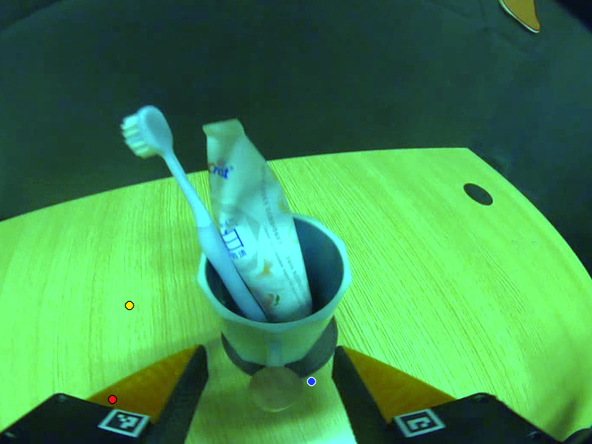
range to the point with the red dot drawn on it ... 6.6 centimeters.
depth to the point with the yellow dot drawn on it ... 24.8 centimeters.
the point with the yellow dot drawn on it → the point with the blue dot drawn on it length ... 21.3 centimeters.
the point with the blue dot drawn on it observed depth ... 21.5 centimeters.
